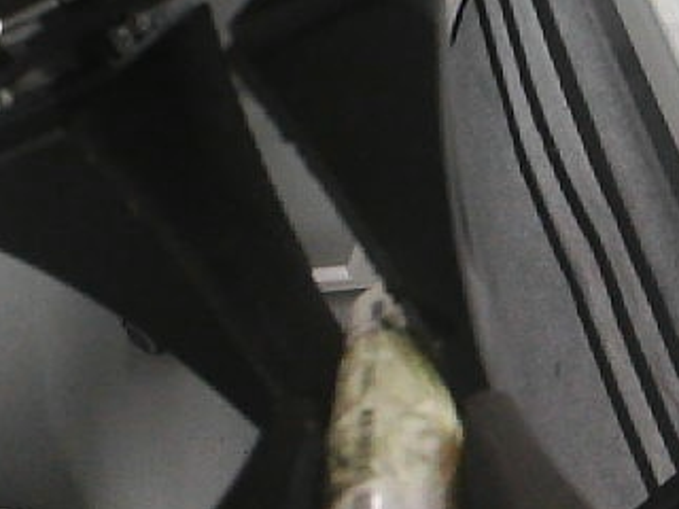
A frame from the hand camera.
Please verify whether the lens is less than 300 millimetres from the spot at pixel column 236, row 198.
yep
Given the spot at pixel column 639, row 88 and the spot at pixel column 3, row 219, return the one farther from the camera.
the spot at pixel column 639, row 88
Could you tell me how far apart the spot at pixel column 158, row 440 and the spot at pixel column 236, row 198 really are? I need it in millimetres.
about 1117 millimetres
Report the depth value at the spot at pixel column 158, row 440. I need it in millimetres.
about 1210 millimetres
